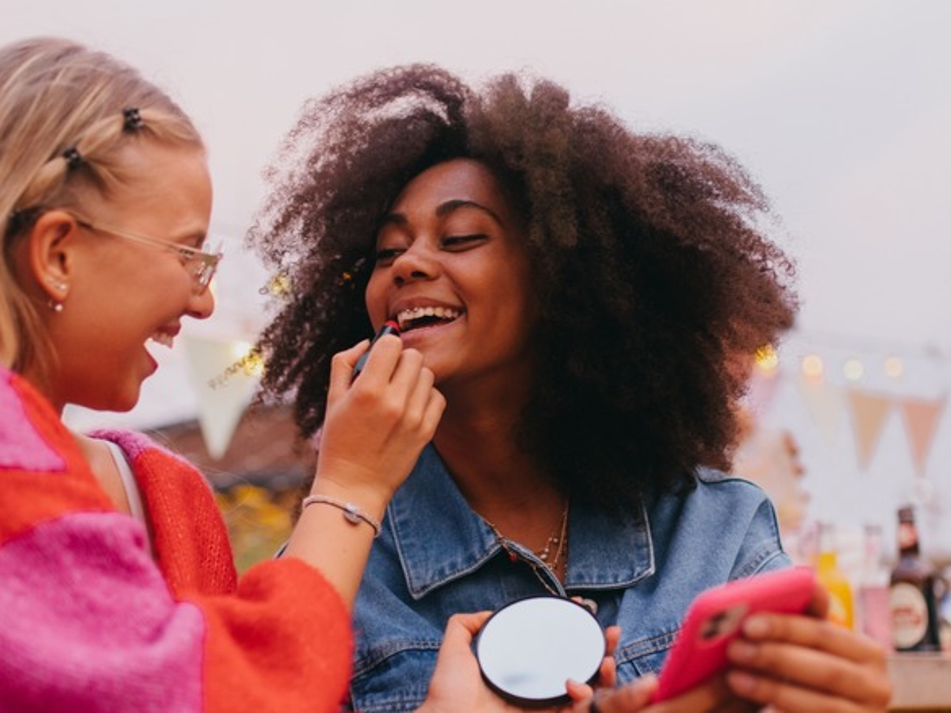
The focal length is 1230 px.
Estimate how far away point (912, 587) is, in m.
3.344
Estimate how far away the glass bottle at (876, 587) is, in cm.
350.0
